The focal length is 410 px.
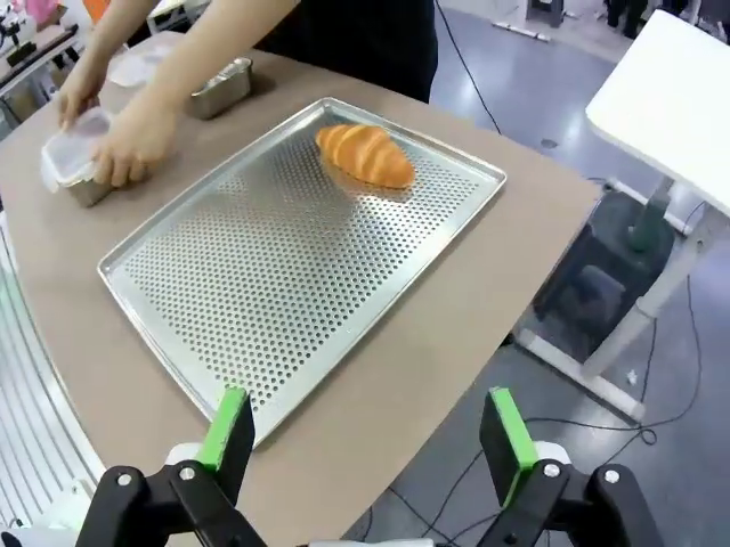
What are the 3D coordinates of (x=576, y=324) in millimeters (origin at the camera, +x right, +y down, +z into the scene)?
(725, 147, 1291)

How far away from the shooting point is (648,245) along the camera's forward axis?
3.093 feet

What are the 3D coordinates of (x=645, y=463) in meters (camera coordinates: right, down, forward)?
(0.878, 0.572, 0.996)

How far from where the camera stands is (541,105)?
210.0cm

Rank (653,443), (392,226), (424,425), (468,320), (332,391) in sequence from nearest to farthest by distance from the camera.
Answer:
(424,425) → (332,391) → (468,320) → (392,226) → (653,443)

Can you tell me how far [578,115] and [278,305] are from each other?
2322mm

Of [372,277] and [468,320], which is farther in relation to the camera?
[372,277]

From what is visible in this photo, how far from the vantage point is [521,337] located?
4.128ft

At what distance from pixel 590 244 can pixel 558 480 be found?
109.4 centimetres

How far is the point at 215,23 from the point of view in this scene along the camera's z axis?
0.41 m

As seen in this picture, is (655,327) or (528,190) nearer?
(528,190)

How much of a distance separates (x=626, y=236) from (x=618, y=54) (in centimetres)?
277.7

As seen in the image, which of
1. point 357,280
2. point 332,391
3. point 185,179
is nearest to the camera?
point 332,391

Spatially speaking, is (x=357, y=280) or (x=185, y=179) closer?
(x=357, y=280)

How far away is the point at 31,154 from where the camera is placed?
0.64 metres

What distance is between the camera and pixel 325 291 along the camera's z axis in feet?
1.30

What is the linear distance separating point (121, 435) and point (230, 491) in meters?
0.30

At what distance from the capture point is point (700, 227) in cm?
58.8

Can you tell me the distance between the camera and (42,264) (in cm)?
45.3

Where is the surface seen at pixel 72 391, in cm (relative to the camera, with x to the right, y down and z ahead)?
(-30.9, 11.6, 34.6)

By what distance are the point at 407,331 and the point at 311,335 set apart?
0.283ft

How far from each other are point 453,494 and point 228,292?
3.112 feet

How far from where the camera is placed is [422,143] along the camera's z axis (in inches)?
20.16
